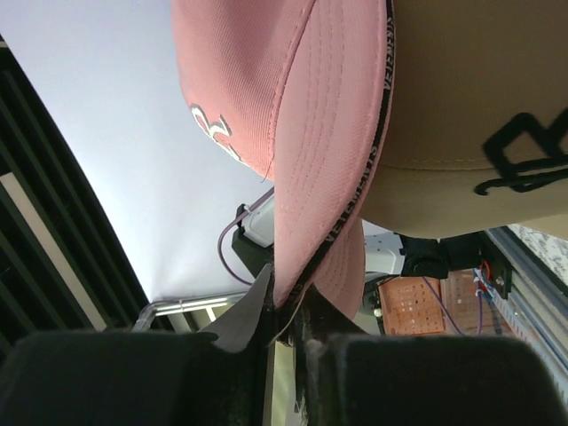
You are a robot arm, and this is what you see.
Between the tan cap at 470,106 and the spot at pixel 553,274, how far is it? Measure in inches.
I get 15.5 inches.

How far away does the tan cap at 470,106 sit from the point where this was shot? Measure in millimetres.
Approximately 126 millimetres.

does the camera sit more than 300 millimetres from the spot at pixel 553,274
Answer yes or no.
yes

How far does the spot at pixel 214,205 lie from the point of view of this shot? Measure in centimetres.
About 96.9 centimetres.

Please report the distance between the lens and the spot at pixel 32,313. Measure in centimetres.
The depth is 195.8 centimetres.

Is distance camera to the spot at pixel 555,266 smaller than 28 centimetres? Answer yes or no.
no

